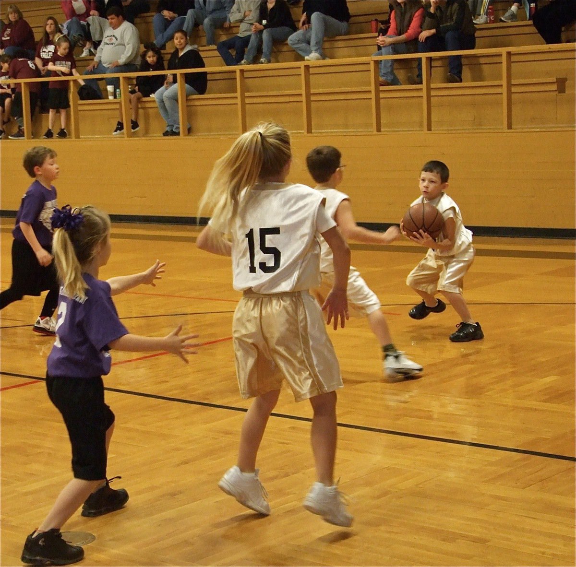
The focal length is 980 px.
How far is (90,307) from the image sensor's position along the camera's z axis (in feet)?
11.0

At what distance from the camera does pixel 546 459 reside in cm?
419

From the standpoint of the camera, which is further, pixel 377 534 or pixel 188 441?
pixel 188 441

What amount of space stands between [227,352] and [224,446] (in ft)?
6.64

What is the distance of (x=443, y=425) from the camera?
4730 millimetres

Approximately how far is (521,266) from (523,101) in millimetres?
3193

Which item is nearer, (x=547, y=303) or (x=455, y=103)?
(x=547, y=303)

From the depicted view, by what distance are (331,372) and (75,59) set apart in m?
15.7

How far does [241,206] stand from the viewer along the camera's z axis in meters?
3.69

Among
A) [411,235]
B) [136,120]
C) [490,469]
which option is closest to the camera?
[490,469]

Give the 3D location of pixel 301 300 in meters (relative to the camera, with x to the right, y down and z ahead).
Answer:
(0.05, 0.06, 3.61)

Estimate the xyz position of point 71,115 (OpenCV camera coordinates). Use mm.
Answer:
(-3494, -2713, 15781)

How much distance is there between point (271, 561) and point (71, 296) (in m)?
1.13

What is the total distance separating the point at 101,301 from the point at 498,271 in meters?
6.66

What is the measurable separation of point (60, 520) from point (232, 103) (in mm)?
11739

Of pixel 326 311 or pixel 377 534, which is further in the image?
pixel 326 311

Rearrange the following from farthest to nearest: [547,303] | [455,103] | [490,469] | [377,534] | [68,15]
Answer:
[68,15] → [455,103] → [547,303] → [490,469] → [377,534]

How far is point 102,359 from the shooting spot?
11.2 feet

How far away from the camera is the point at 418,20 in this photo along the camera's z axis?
42.4 feet

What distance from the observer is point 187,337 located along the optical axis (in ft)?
11.1

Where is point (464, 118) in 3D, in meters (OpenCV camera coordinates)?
(2.26, -2.11, 12.52)

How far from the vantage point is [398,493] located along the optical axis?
3857 mm

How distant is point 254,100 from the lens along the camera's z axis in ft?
47.5
